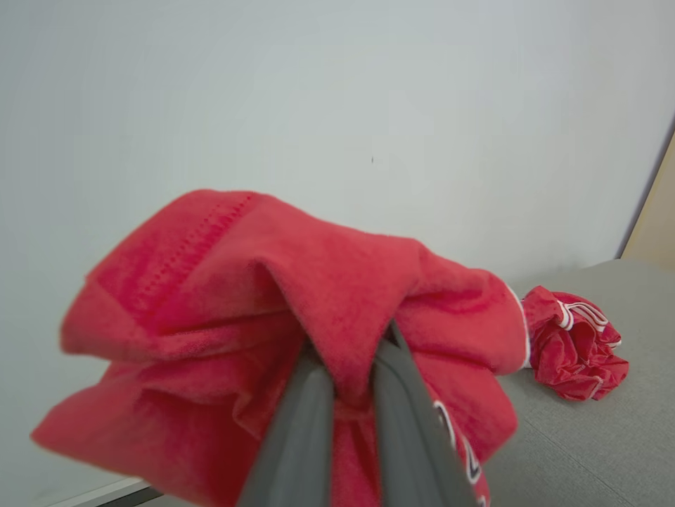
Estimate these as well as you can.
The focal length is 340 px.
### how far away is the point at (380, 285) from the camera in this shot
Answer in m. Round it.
0.09 m.

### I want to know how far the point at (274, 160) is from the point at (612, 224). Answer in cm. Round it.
138 cm.

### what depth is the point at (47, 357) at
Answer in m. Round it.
0.42 m.

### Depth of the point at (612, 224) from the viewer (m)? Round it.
1.27 m.

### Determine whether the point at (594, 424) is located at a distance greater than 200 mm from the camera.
Yep.

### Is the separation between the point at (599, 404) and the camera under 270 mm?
Nope.

